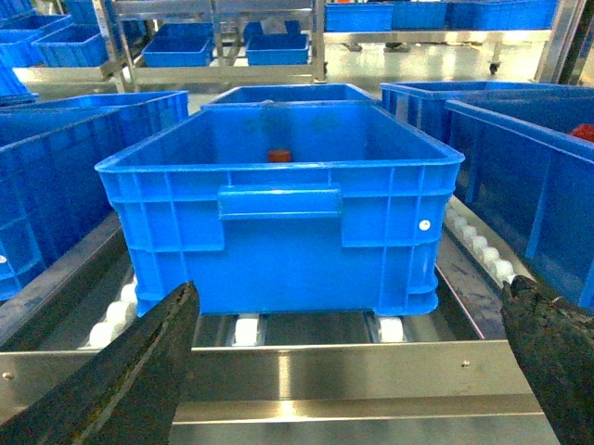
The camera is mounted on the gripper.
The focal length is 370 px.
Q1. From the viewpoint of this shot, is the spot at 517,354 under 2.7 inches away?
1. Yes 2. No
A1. 2

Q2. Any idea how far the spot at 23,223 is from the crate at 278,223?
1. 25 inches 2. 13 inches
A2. 2

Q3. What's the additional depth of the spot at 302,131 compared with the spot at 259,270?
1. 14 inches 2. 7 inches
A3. 1

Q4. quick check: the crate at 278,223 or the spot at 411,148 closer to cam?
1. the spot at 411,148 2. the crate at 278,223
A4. 2

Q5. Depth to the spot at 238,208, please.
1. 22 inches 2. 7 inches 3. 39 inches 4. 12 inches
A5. 4

